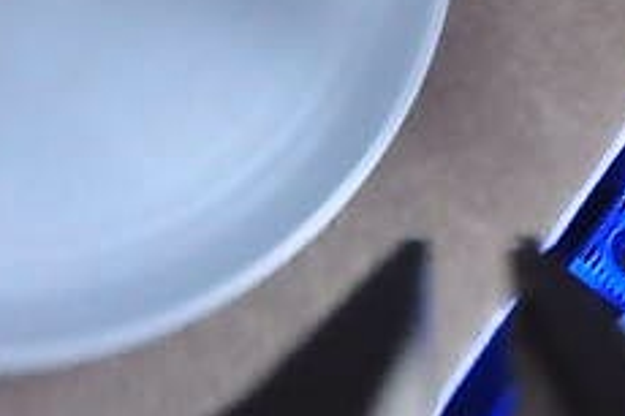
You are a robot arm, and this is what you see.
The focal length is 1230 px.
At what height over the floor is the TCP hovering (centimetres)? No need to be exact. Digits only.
16
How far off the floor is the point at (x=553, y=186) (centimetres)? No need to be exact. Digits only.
0
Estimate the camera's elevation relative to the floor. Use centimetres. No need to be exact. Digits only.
28
